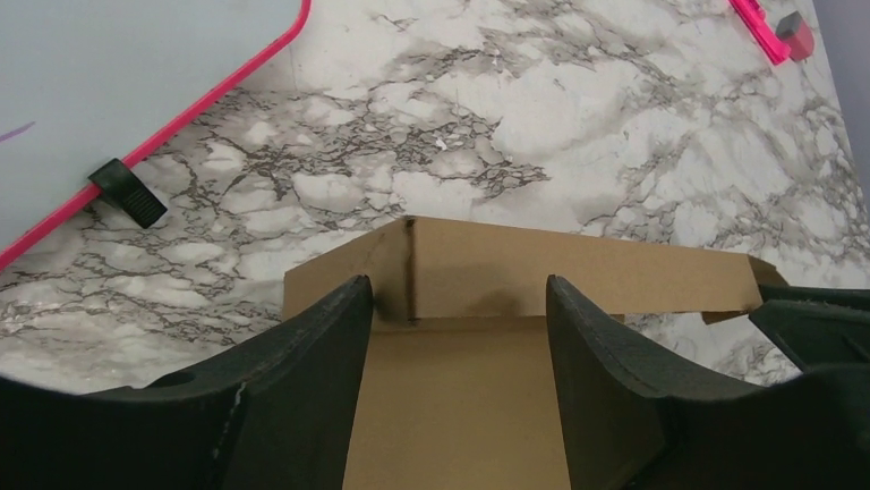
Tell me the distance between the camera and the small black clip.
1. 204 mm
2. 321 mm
1

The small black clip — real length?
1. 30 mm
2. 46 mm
1

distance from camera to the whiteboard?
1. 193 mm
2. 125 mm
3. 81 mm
1

